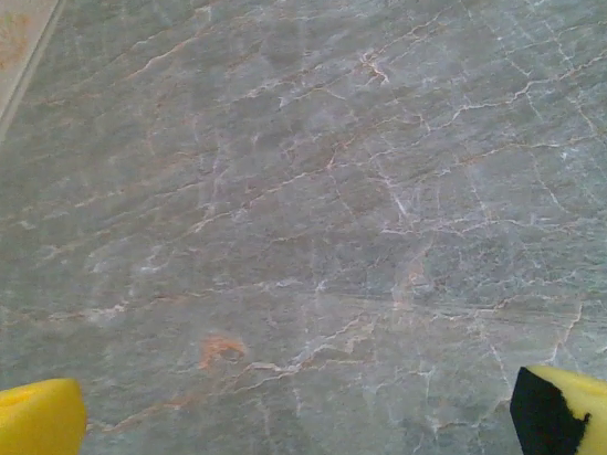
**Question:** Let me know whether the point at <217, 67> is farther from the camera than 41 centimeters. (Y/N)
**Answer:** N

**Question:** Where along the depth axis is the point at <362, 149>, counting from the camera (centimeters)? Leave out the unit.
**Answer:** 18.3

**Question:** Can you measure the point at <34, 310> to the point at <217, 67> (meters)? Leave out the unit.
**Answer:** 0.151

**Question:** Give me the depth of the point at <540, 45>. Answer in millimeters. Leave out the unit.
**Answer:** 180

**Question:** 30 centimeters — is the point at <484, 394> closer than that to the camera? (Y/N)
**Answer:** Y

